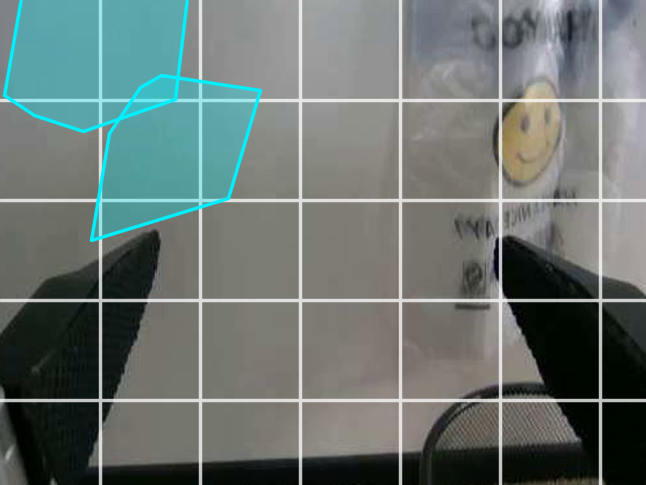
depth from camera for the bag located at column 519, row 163 453 mm
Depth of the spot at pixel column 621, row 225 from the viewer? 552 mm
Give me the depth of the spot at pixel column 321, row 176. 493 mm
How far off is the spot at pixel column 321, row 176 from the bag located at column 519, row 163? 210 mm
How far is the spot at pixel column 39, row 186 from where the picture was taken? 464 mm
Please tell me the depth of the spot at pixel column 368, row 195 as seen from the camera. 506 mm
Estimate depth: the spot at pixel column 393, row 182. 505 mm
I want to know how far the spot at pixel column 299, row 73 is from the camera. 460 mm
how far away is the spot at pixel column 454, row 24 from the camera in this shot 450 mm
